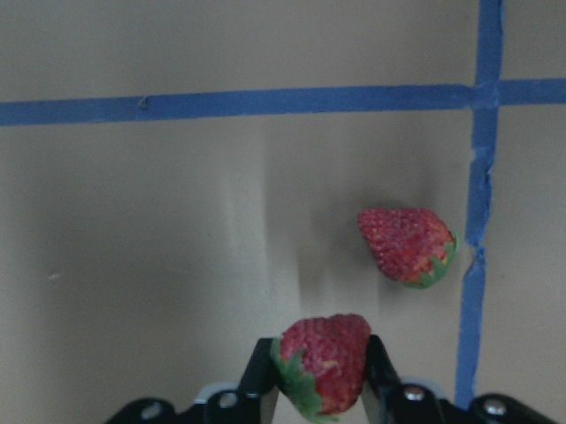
Say the depth of point (47, 296). In mm, please. No need to be exact. Number only. 191
How far away does point (331, 311) sit from the point where this was shot, in mm? No need to be exact. Number only. 186
Distance, point (362, 366) to point (3, 280), in mm? No need to be exact. Number only. 166
Where along the depth axis is point (362, 366), counting from the camera, in mm? No need to be exact. Number only. 134
